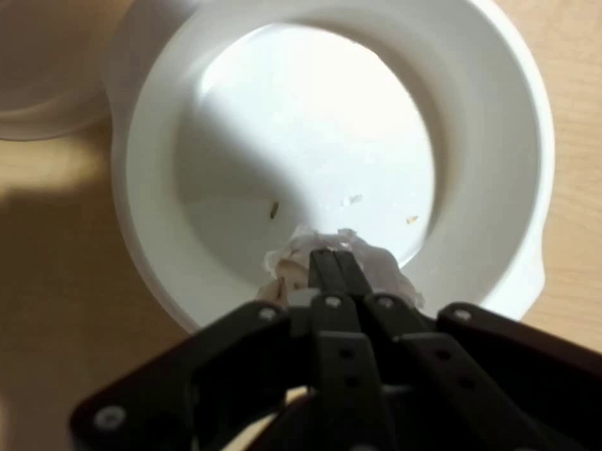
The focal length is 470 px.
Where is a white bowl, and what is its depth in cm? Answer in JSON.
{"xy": [353, 110], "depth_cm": 29.8}
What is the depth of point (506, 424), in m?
0.076
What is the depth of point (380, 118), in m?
0.299
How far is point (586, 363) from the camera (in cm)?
10.1
